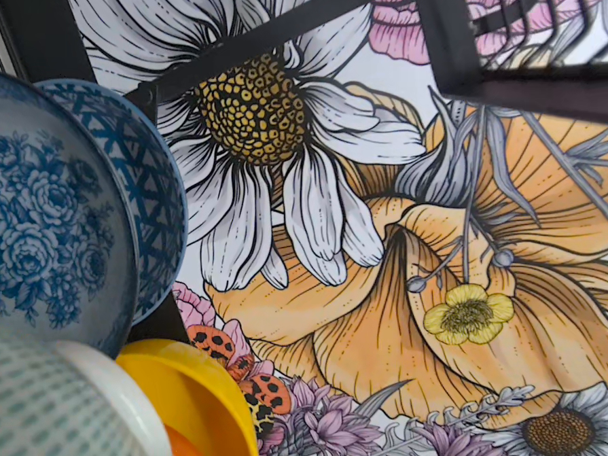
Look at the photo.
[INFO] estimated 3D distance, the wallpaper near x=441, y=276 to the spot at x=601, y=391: 17 centimetres.
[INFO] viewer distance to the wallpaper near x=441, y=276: 44 centimetres.
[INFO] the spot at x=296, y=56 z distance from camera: 37 centimetres.
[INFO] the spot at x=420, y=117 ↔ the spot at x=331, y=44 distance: 8 centimetres.
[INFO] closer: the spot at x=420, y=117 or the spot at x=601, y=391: The spot at x=420, y=117.
